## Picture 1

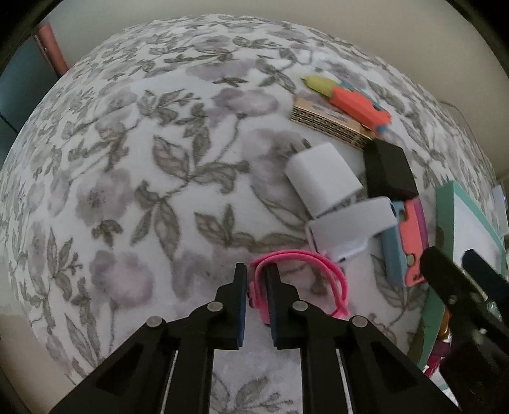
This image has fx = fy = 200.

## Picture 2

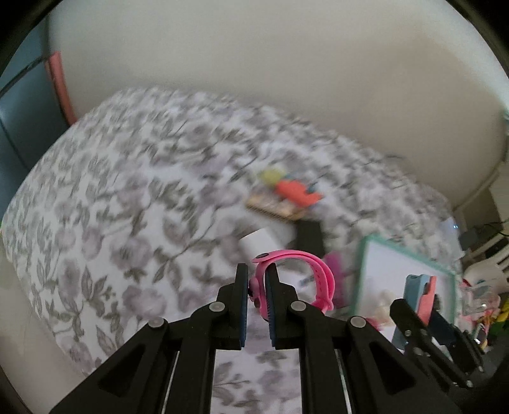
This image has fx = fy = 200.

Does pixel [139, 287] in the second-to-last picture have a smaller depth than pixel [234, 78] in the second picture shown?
yep

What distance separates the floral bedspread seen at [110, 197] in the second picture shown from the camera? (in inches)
10.8 inches

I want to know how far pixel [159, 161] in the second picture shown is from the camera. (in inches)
12.9 inches

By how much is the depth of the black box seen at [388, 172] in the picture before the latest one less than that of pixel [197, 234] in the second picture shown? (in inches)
5.6 inches

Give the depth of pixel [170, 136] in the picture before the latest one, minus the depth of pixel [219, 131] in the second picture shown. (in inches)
-9.2 inches

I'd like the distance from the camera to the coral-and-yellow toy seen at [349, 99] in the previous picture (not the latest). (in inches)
6.1 inches

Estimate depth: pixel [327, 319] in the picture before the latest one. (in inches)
2.6 inches

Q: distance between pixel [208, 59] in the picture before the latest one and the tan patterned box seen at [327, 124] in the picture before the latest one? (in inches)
7.4 inches

